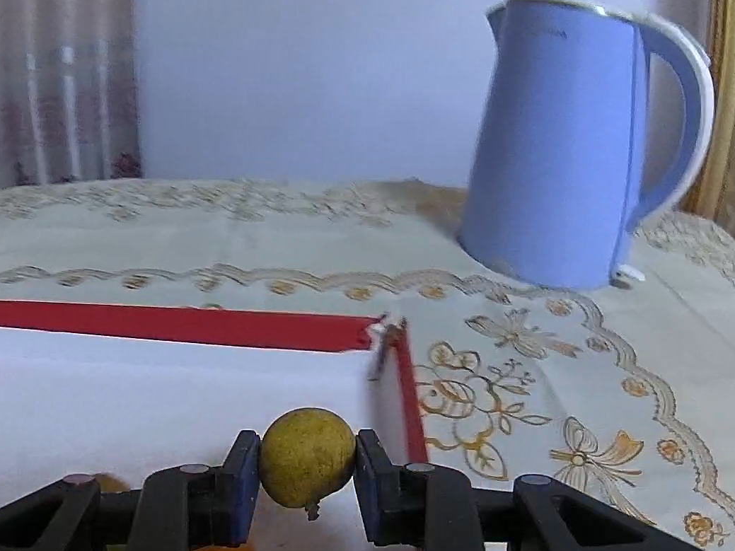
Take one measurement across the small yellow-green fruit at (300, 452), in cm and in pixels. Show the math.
Physical size ~ 2.4 cm
Endpoints: (270, 426), (341, 488)
Size in pixels = sqrt((341 - 270)**2 + (488 - 426)**2) = 94 px
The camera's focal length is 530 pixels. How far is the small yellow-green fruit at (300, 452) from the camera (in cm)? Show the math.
Distance = focal length * physical size / size in pixels = 530 * 2.4 / 94 = 13.5 cm
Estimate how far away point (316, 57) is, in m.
0.977
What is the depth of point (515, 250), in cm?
39.2
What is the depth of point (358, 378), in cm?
26.5
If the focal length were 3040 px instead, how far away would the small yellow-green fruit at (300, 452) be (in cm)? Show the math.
Distance = focal length * physical size / size in pixels = 3040 * 2.4 / 94 = 77.6 cm
